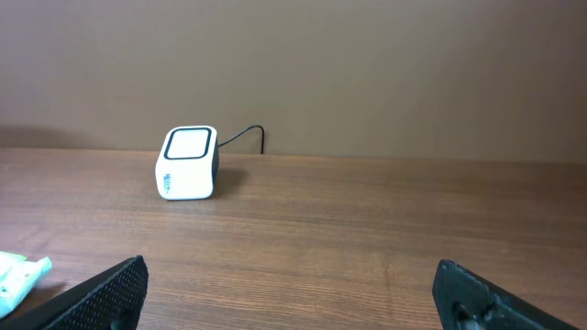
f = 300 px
Operator: Need the closer of pixel (x=479, y=188) and pixel (x=22, y=48) to the camera.
Robot: Pixel (x=479, y=188).
Operator: Need the closer of pixel (x=46, y=293) and pixel (x=38, y=26) to the camera.
Robot: Pixel (x=46, y=293).
Operator: Need the closer of pixel (x=23, y=267) and pixel (x=577, y=86) to the camera.
Robot: Pixel (x=23, y=267).
Operator: What's the spatial distance between pixel (x=479, y=188) and pixel (x=38, y=26)?
Robot: 34.6 inches.
Operator: how far apart pixel (x=23, y=267) and pixel (x=577, y=86)
Robot: 33.2 inches.
Operator: How far off is pixel (x=398, y=102) from whoever took this picture?
Robot: 22.3 inches.
